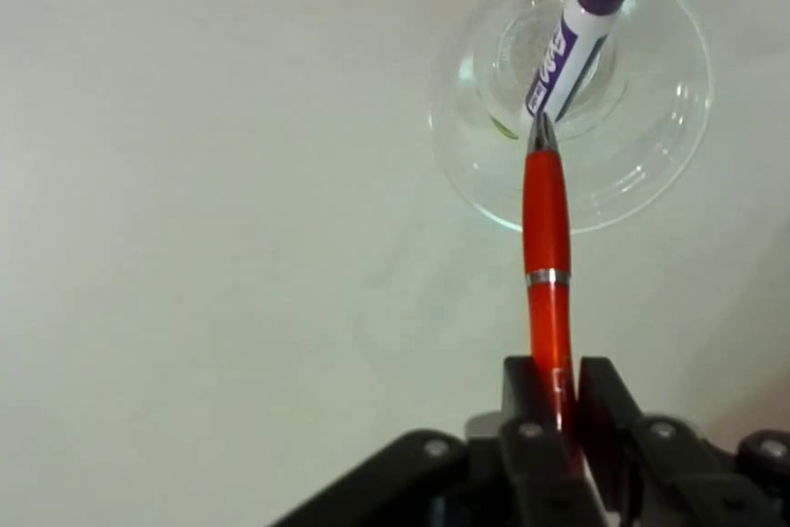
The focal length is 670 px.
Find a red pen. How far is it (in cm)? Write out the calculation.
Pixel: (544, 187)
Edges: (525, 280), (569, 277)
Size in pixels = √((569 - 525)² + (280 - 277)²) = 44 px
True size ≈ 1.1 cm
Depth = focal length · true size / size in pixels = 670 · 1.1 / 44 = 16.8 cm
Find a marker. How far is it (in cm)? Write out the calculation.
Pixel: (564, 80)
Edges: (548, 48), (589, 69)
Size in pixels = √((589 - 548)² + (69 - 48)²) = 46 px
True size ≈ 1.6 cm
Depth = focal length · true size / size in pixels = 670 · 1.6 / 46 = 23.3 cm
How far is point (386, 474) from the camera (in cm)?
11.2
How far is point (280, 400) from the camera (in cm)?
40.2
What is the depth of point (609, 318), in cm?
35.7
